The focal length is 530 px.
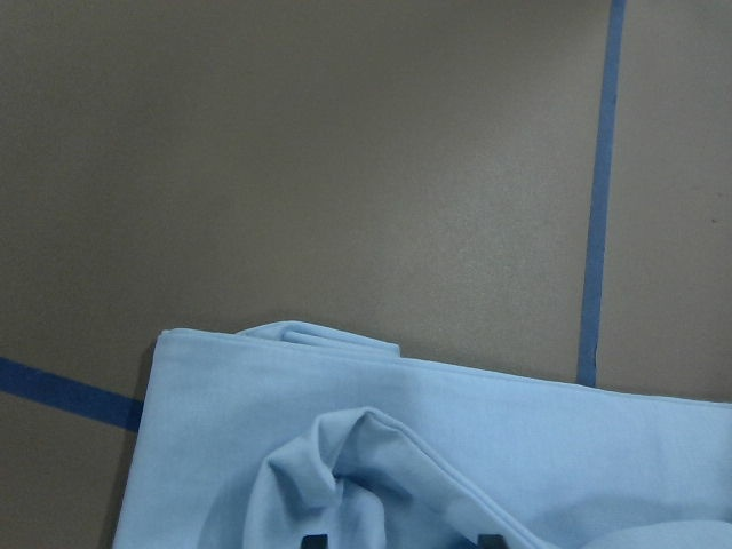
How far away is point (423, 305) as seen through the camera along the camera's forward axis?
22.9 centimetres

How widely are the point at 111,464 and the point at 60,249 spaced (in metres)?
0.08

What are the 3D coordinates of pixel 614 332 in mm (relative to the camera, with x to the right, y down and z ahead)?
(118, 26, 254)

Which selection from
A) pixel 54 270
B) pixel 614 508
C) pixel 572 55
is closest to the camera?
pixel 54 270

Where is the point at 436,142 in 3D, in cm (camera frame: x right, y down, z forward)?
(3.4, -6.7, 26.2)

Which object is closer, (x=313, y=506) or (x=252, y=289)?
(x=313, y=506)

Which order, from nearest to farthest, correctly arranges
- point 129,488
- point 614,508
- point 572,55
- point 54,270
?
point 129,488
point 54,270
point 614,508
point 572,55

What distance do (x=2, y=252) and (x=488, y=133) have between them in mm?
220

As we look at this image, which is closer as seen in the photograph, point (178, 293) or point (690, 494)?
point (178, 293)

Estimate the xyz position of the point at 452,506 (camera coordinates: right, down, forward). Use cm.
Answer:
(3.0, 8.0, 18.6)

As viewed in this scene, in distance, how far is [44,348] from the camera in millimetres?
183

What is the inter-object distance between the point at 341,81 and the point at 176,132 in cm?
8.3

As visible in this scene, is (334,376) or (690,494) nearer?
(334,376)

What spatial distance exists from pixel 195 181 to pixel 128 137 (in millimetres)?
32

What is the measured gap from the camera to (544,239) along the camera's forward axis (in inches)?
10.24

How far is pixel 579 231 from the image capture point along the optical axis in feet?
0.88

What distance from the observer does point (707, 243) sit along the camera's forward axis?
29.1cm

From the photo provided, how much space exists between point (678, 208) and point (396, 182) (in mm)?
166

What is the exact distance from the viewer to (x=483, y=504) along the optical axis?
18.5 cm

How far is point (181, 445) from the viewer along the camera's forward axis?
0.587 ft

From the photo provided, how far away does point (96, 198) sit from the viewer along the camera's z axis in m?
0.20

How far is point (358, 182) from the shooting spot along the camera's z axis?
0.790ft

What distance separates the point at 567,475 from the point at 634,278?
0.355 feet
